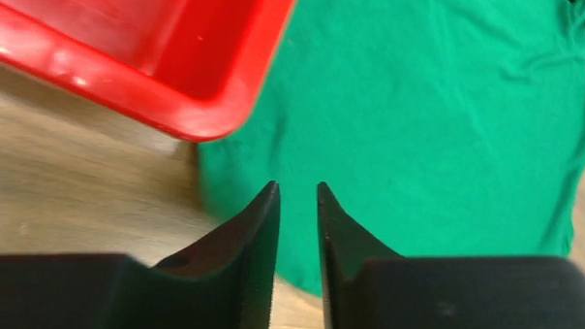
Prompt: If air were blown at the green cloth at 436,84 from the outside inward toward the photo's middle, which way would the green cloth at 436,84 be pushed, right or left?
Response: left

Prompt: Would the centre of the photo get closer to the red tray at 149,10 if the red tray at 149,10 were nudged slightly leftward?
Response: no

